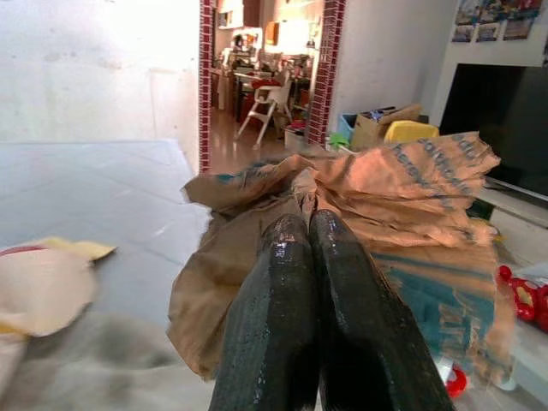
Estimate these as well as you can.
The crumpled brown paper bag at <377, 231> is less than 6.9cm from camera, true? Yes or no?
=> No
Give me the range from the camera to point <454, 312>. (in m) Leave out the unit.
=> 0.110
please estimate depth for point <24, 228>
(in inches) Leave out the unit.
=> 15.2
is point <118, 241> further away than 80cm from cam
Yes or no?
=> No
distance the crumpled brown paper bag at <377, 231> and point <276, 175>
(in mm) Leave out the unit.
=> 42
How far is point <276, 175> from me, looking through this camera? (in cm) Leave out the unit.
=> 13.2
